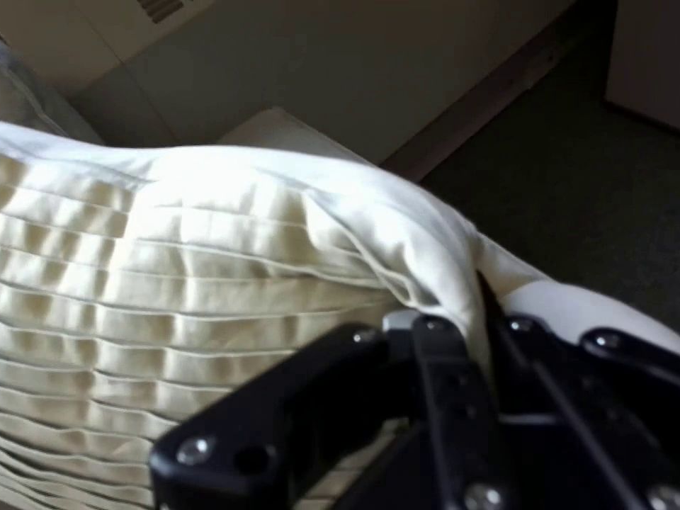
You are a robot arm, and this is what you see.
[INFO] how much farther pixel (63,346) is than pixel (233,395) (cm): 9.1
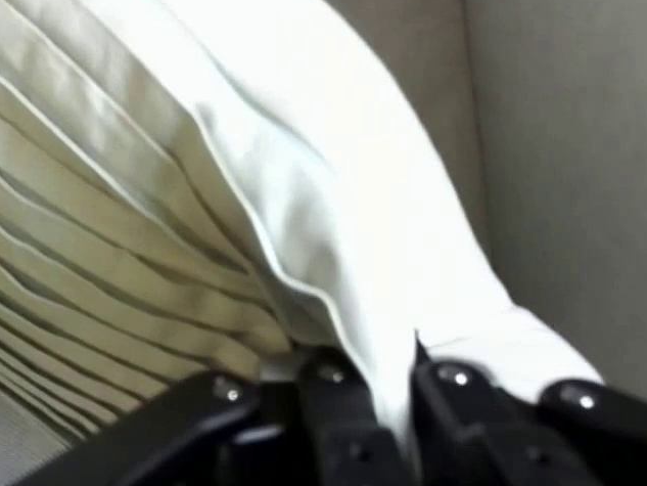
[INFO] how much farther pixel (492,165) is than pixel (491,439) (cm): 36.9
